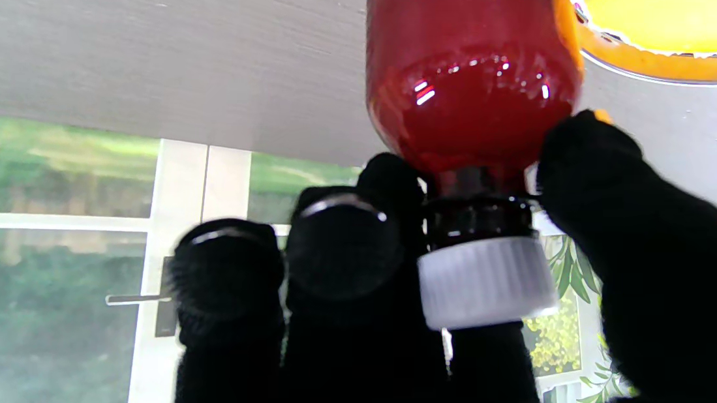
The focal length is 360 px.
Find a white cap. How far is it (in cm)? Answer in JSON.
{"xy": [487, 282], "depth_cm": 7.1}
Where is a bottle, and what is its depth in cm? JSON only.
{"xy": [475, 68], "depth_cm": 7.7}
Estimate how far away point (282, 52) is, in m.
0.217
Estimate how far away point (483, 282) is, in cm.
7.2
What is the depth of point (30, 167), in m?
0.304
